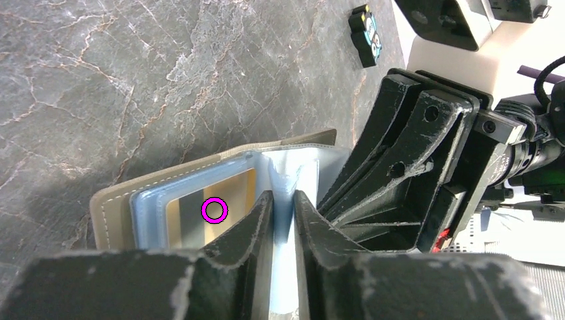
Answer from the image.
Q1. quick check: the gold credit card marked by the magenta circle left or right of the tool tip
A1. left

